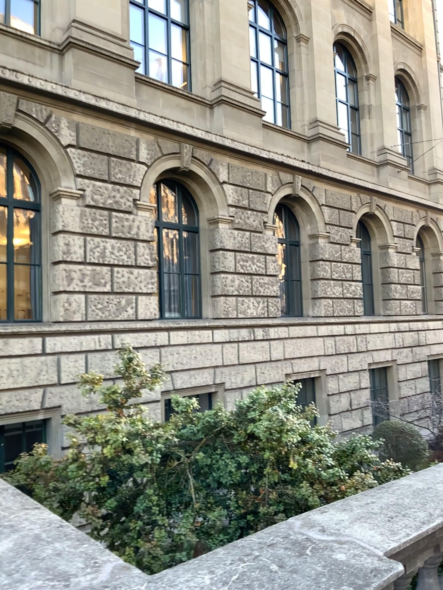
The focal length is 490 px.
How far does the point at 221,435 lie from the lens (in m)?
3.11

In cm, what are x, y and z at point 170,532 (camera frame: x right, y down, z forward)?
(-26, 127, 257)

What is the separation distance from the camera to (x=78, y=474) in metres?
2.76

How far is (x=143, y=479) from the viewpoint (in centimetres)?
268

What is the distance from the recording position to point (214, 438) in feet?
10.1

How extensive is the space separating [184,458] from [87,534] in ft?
2.15

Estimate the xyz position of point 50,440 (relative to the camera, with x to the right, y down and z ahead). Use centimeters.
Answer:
(-118, 105, 342)

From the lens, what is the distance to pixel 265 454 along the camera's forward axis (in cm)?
278

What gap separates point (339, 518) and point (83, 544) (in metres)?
0.78

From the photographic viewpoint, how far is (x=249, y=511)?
2822mm

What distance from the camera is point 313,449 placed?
2.89 meters

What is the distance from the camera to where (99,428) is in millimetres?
2590

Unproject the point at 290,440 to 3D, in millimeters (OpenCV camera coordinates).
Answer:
(397, 859, 2785)

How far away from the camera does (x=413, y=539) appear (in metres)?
1.47
